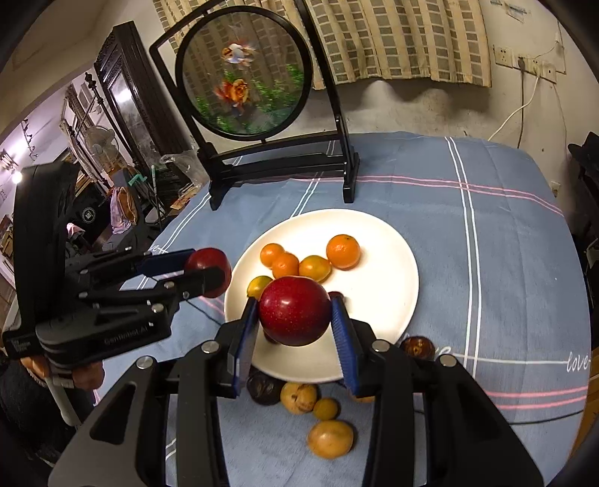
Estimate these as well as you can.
Q: Regarding the picture, is the bigger round tan fruit at pixel (329, 440) down or up from the dark fruit at pixel (294, 306)?
A: down B: up
A: A
Q: Which way in the image, up or down, should the robot move the orange at pixel (344, 252) to put it at the bigger round tan fruit at pixel (329, 440)?
A: down B: up
A: A
Q: Does the width of the dark fruit at pixel (294, 306) fall short of 0.6 inches?
A: Yes B: No
A: B
